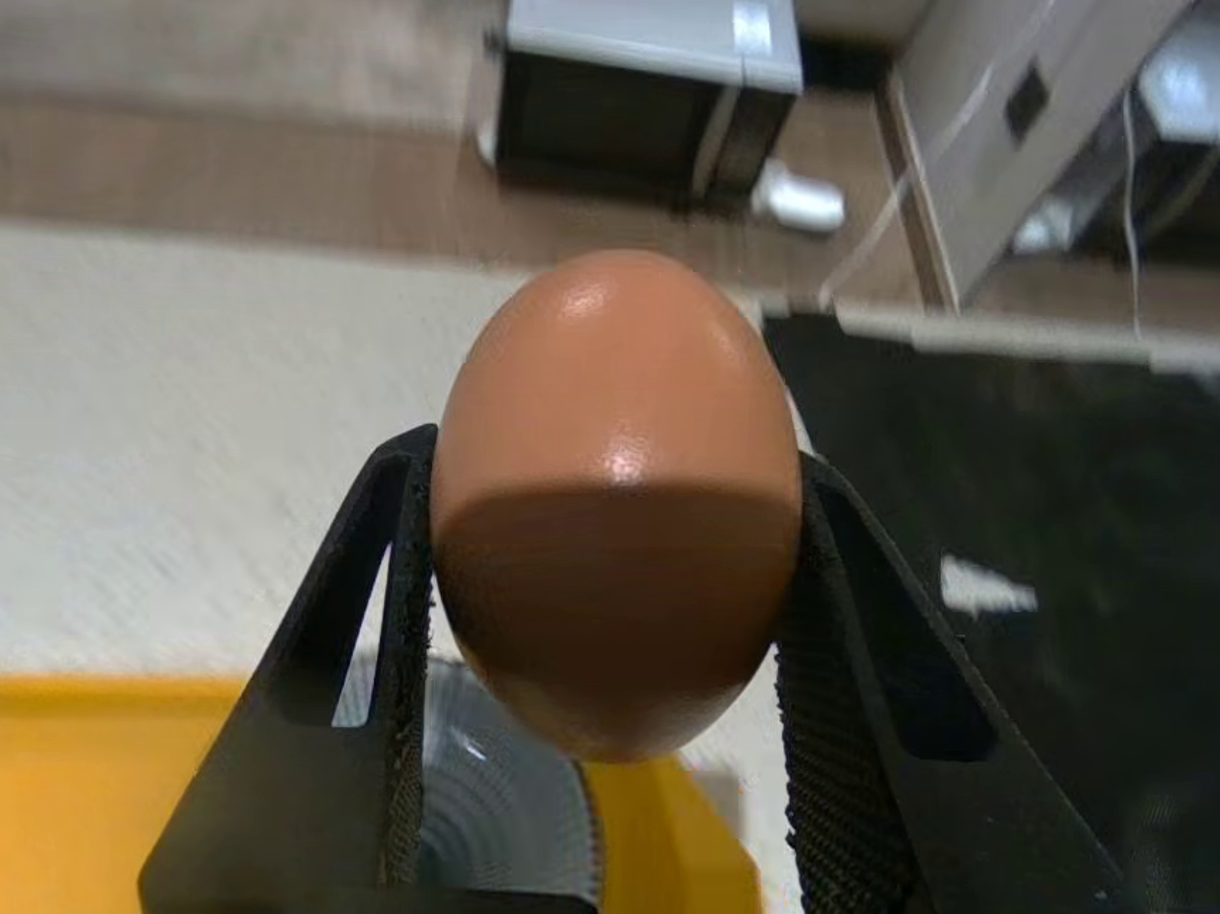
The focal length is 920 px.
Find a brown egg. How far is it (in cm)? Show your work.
Location: (615, 498)
Endpoints: (431, 505), (799, 505)
Size in the image = 799 - 431 = 368 px
Real size ≈ 3.9 cm
Depth = focal length * real size / size in the image = 920 * 3.9 / 368 = 9.8 cm
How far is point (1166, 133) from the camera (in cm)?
157.4
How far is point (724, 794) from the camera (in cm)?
33.2
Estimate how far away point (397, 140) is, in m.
1.716
